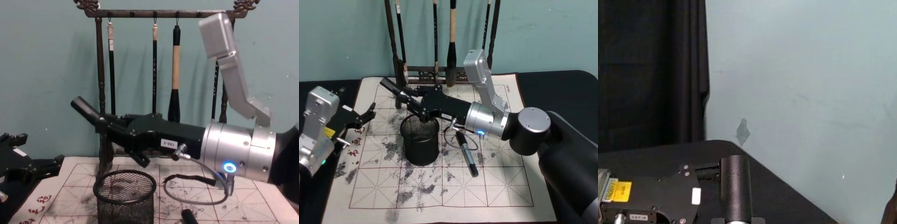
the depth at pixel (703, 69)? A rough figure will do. ~0.84 m
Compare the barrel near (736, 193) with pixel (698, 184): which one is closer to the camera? the barrel near (736, 193)
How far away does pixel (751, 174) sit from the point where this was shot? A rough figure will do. ~0.60 m
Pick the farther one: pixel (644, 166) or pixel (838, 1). pixel (644, 166)
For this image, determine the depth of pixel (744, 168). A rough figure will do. ~0.18 m
